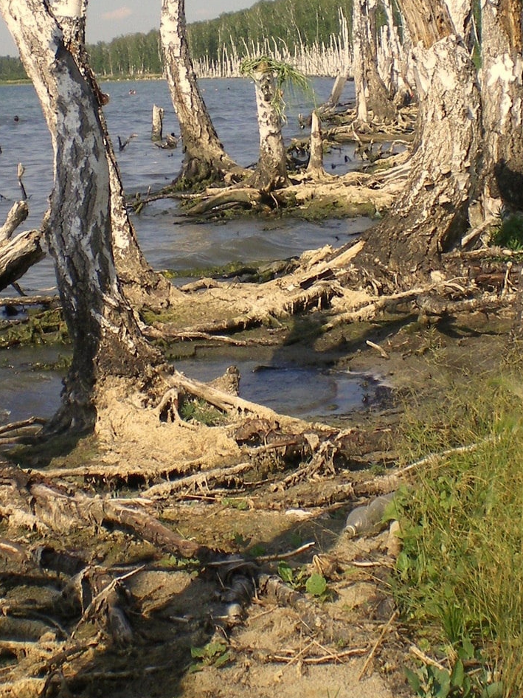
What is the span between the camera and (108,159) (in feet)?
23.6

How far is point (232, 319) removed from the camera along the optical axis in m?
9.17

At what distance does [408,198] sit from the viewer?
9764 millimetres

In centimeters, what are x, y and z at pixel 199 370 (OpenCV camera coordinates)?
(-49, 16, 851)

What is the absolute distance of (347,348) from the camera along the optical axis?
347 inches

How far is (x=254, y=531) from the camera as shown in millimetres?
4892

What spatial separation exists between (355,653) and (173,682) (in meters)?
0.58

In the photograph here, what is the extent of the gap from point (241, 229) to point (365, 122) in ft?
45.8

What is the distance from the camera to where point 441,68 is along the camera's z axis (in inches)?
375

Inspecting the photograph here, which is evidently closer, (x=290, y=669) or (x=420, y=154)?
(x=290, y=669)

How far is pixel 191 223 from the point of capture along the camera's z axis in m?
16.0

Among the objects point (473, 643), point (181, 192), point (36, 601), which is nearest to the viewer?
point (473, 643)

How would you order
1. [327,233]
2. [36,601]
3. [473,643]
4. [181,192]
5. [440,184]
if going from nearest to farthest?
[473,643]
[36,601]
[440,184]
[327,233]
[181,192]

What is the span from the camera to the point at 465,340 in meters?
8.59

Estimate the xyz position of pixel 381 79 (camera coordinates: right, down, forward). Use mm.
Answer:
(3861, -8619, 34251)

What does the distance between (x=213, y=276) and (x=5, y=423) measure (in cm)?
454

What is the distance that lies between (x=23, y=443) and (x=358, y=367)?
2828mm

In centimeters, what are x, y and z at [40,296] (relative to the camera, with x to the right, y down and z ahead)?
(-212, -50, 1029)

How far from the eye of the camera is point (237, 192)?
1656 cm

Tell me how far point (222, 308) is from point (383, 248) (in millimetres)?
1574

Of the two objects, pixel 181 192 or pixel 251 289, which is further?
pixel 181 192

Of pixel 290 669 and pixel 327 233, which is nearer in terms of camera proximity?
pixel 290 669

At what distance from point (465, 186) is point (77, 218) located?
4380mm
